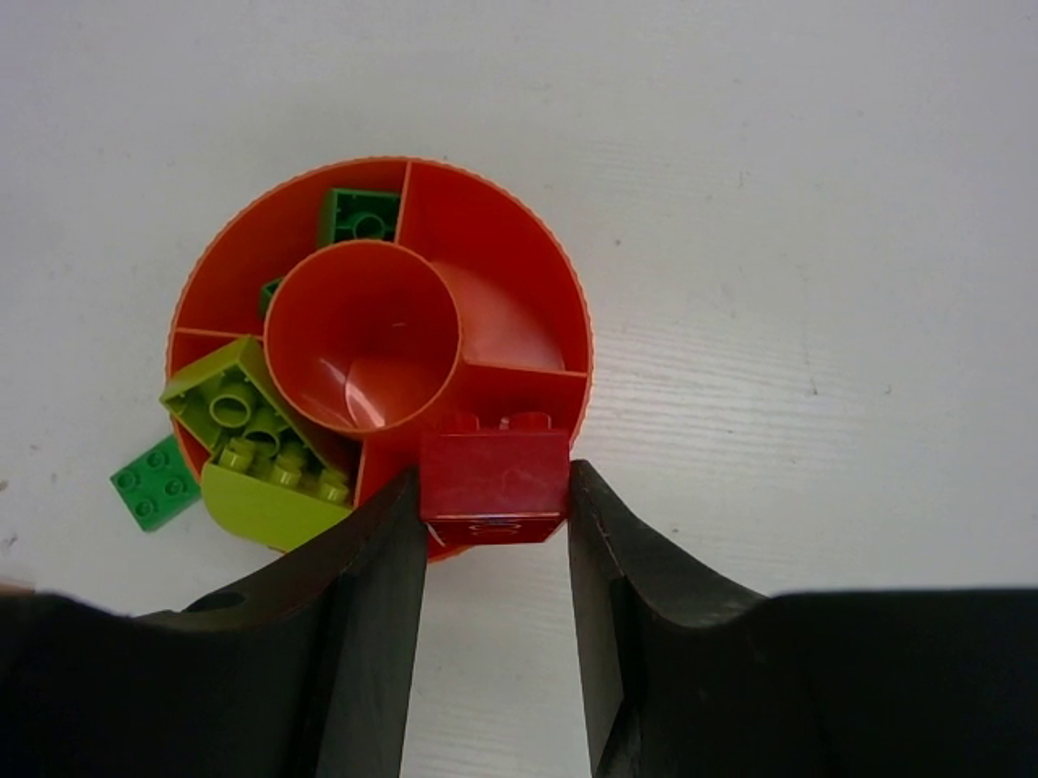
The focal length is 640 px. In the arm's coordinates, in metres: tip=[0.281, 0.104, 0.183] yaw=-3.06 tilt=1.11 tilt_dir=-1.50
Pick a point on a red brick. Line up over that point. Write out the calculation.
Red brick: pixel (487, 454)
Going straight down, the gripper lands at: (499, 476)
Offset right in the picture: about -0.002 m
Offset up in the picture: about 0.002 m
Picture right, in the arm's axes = (cos(yaw), sin(yaw)) = (cos(-3.06), sin(-3.06)) = (-0.997, -0.082)
Picture up, in the arm's axes = (-sin(yaw), cos(yaw)) = (0.082, -0.997)
Move = offset right * picture right + offset up * picture up = -0.002 * (-0.997, -0.082) + 0.002 * (0.082, -0.997) = (0.002, -0.002) m
Goal = tip + move = (0.281, 0.104) + (0.002, -0.002) = (0.283, 0.102) m
Length of the move = sqrt(0.002^2 + (-0.002)^2) = 0.003 m
Lined up before moving (within 0.02 m)? 0.003 < 0.02, so yes
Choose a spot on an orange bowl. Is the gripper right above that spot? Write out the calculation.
Orange bowl: pixel (511, 243)
Going straight down, the gripper lands at: (499, 476)
Offset right in the picture: about 0.003 m
Offset up in the picture: about 0.099 m
Picture right, in the arm's axes = (cos(yaw), sin(yaw)) = (cos(-3.06), sin(-3.06)) = (-0.997, -0.082)
Picture up, in the arm's axes = (-sin(yaw), cos(yaw)) = (0.082, -0.997)
Move = offset right * picture right + offset up * picture up = 0.003 * (-0.997, -0.082) + 0.099 * (0.082, -0.997) = (0.005, -0.099) m
Goal = tip + move = (0.281, 0.104) + (0.005, -0.099) = (0.286, 0.005) m
Length of the move = sqrt(0.005^2 + (-0.099)^2) = 0.099 m
Lined up (within 0.02 m)? 0.099 >= 0.02, so no
